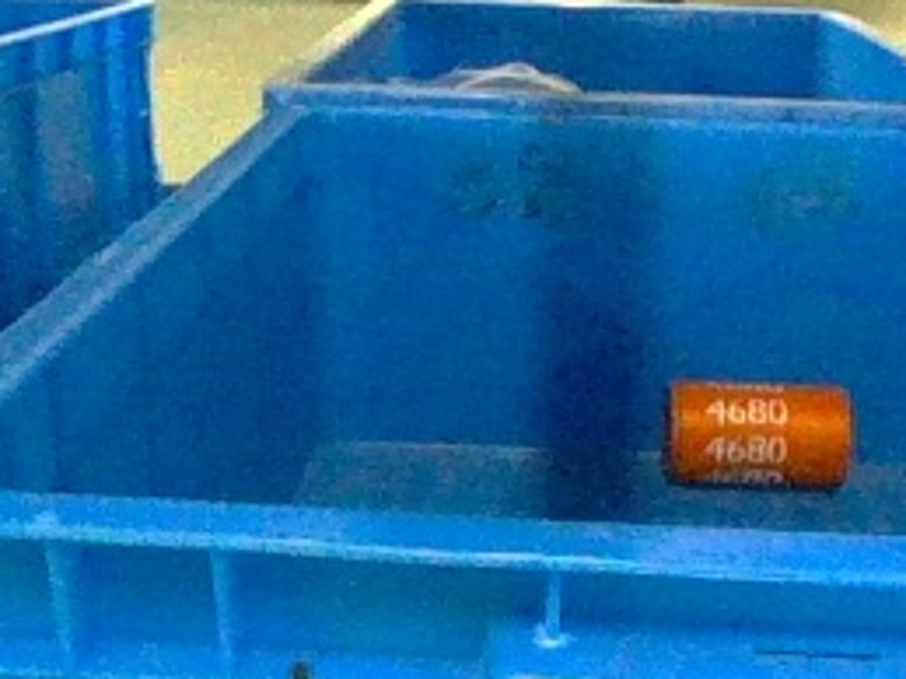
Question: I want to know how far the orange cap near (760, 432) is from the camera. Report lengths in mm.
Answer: Around 594 millimeters.

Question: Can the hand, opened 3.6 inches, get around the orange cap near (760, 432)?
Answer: Yes.

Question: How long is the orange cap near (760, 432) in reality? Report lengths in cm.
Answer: Around 8.1 centimeters.

